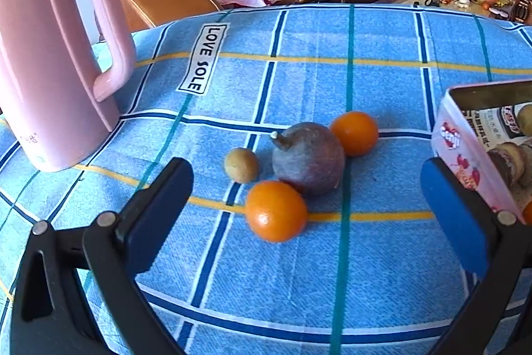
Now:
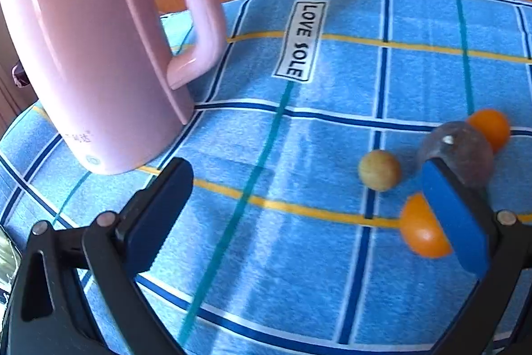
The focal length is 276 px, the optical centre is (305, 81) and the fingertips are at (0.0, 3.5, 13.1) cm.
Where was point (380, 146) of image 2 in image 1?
[253, 147]
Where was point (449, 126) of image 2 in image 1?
[295, 126]
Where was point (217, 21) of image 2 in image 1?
[125, 46]
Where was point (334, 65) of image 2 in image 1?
[225, 79]
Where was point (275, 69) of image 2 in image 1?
[180, 85]
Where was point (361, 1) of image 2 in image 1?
[257, 21]
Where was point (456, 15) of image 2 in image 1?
[346, 27]
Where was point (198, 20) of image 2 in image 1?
[111, 47]
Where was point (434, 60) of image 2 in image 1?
[317, 71]
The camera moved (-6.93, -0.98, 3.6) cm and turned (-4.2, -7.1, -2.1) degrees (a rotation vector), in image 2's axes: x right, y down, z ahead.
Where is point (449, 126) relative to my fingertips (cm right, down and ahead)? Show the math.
Same point in image 1: (295, 126)
Lens distortion: too large to triangulate
Depth ≈ 14.5 cm
Right of the camera ≈ 8.5 cm
Down from the camera ≈ 2.6 cm
Offset = (right, down, depth) - fingertips = (8.5, 2.6, 14.5) - (0.0, 3.5, 13.1) = (8.5, -0.9, 1.4) cm
Between the fingers? no
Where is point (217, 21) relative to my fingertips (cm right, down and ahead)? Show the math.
Same point in image 1: (125, 46)
Lens distortion: too large to triangulate
Depth ≈ 17.8 cm
Right of the camera ≈ -6.0 cm
Down from the camera ≈ -4.1 cm
Offset = (right, down, depth) - fingertips = (-6.0, -4.1, 17.8) - (0.0, 3.5, 13.1) = (-6.0, -7.6, 4.7) cm
Between the fingers? no
